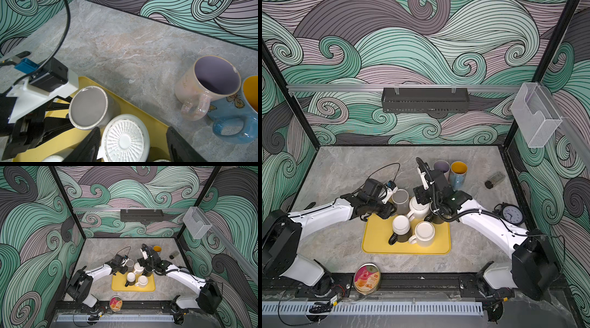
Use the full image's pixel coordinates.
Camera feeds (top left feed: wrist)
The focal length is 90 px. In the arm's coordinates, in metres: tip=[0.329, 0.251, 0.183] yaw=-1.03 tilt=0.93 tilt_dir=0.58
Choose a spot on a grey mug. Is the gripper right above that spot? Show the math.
Grey mug: pixel (88, 106)
Spot straight below the gripper: (133, 130)
Error right in the picture ≈ -0.086 m
Error up in the picture ≈ 0.038 m
Picture right, in the arm's axes = (cos(yaw), sin(yaw)) = (cos(-1.03), sin(-1.03)) = (0.515, -0.857)
Picture up, in the arm's axes = (-sin(yaw), cos(yaw)) = (0.857, 0.515)
Move = error right × picture right + error up × picture up = -0.086 × (0.515, -0.857) + 0.038 × (0.857, 0.515) = (-0.012, 0.093) m
New position = tip + move = (0.329, 0.251) + (-0.012, 0.093) = (0.317, 0.344) m
Length of the move = √((-0.012)² + 0.093²) = 0.094 m
Lined up (within 0.02 m)? 0.094 ≥ 0.02, so no
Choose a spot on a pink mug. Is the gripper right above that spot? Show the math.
Pink mug: pixel (209, 84)
Spot straight below the gripper: (133, 130)
Error right in the picture ≈ 0.205 m
Error up in the picture ≈ 0.103 m
Picture right, in the arm's axes = (cos(yaw), sin(yaw)) = (cos(-1.03), sin(-1.03)) = (0.515, -0.857)
Picture up, in the arm's axes = (-sin(yaw), cos(yaw)) = (0.857, 0.515)
Move = error right × picture right + error up × picture up = 0.205 × (0.515, -0.857) + 0.103 × (0.857, 0.515) = (0.194, -0.123) m
New position = tip + move = (0.329, 0.251) + (0.194, -0.123) = (0.523, 0.128) m
Length of the move = √(0.194² + (-0.123)²) = 0.230 m
Lined up (within 0.02 m)? 0.230 ≥ 0.02, so no
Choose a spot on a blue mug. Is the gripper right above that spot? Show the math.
Blue mug: pixel (237, 112)
Spot straight below the gripper: (133, 130)
Error right in the picture ≈ 0.200 m
Error up in the picture ≈ 0.028 m
Picture right, in the arm's axes = (cos(yaw), sin(yaw)) = (cos(-1.03), sin(-1.03)) = (0.515, -0.857)
Picture up, in the arm's axes = (-sin(yaw), cos(yaw)) = (0.857, 0.515)
Move = error right × picture right + error up × picture up = 0.200 × (0.515, -0.857) + 0.028 × (0.857, 0.515) = (0.127, -0.157) m
New position = tip + move = (0.329, 0.251) + (0.127, -0.157) = (0.456, 0.094) m
Length of the move = √(0.127² + (-0.157)²) = 0.202 m
Lined up (within 0.02 m)? 0.202 ≥ 0.02, so no
